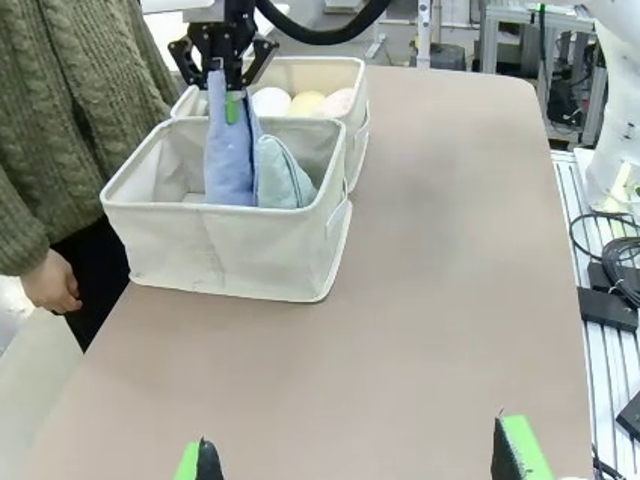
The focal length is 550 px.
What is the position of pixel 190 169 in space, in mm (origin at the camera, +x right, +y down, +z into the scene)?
(-202, -112, 840)

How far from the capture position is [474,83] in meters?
1.14

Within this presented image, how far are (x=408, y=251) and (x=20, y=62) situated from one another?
0.60 metres

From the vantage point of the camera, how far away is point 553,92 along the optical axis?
2675 mm

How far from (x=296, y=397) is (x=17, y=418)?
1.44 meters

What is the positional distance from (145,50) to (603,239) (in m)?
0.93

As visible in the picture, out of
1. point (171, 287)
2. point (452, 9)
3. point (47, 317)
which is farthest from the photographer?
point (452, 9)

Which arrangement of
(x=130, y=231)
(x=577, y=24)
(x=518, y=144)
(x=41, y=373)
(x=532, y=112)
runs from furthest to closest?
(x=577, y=24) > (x=41, y=373) > (x=532, y=112) > (x=518, y=144) > (x=130, y=231)

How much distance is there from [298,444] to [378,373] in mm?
122

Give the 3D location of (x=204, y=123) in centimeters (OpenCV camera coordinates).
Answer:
(-16.9, -17.5, 78.6)

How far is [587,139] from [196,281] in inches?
97.24

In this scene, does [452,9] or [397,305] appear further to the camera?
[452,9]

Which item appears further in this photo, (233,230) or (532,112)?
(532,112)

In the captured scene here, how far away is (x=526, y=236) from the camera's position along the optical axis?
74.9 centimetres

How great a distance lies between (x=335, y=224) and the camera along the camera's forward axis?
70.7 cm

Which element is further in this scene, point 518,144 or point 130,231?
point 518,144

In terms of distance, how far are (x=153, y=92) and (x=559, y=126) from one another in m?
2.30

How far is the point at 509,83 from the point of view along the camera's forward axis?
3.751ft

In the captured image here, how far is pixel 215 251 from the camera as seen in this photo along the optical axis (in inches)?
25.50

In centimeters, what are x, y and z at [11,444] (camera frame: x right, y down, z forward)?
(-99.2, 64.1, 147.3)

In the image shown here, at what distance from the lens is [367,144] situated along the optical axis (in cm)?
95.4

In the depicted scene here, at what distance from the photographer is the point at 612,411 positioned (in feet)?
2.22

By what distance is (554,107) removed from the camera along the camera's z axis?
261.5 cm
